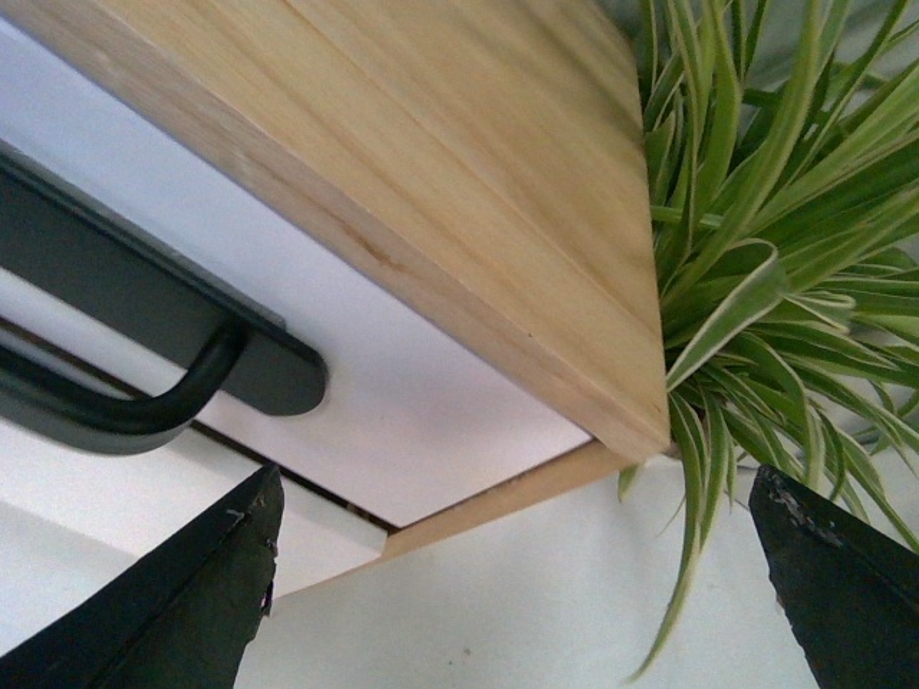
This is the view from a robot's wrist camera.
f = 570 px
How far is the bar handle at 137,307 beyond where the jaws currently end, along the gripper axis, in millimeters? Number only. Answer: 26
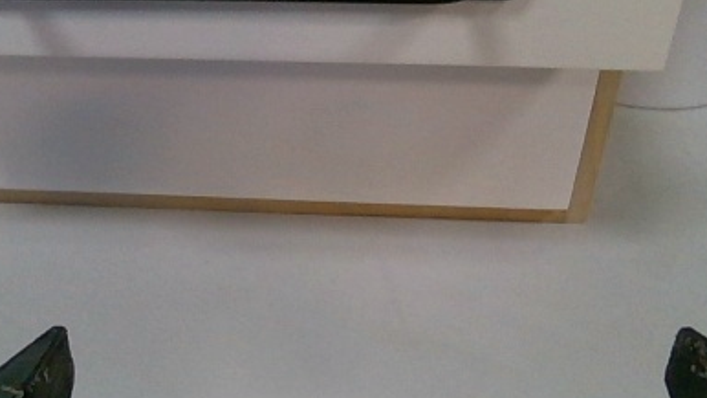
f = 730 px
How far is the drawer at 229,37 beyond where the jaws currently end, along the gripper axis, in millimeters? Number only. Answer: 184
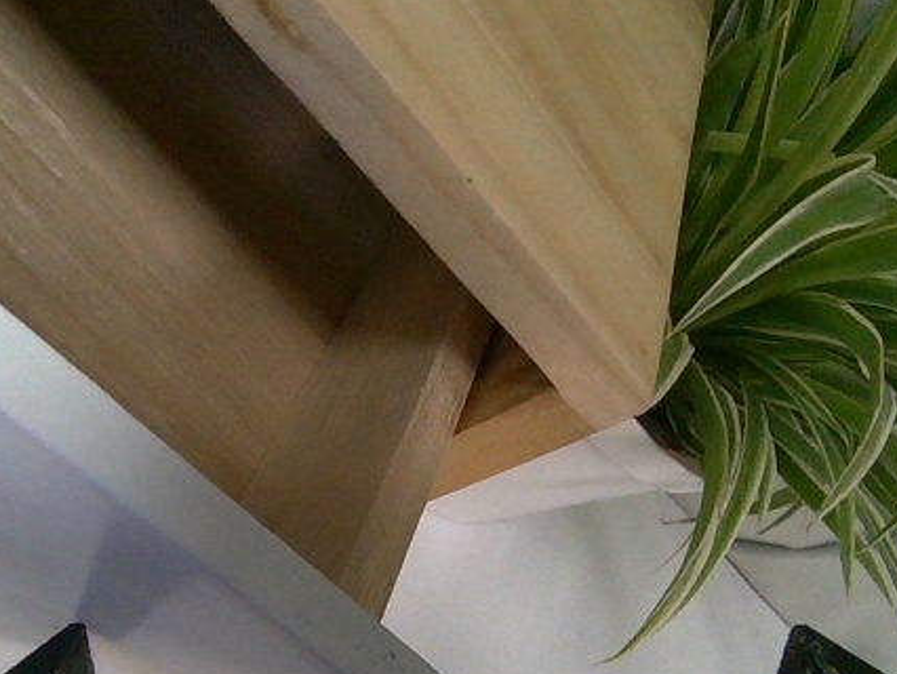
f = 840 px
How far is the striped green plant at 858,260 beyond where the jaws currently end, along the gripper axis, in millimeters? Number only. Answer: 157
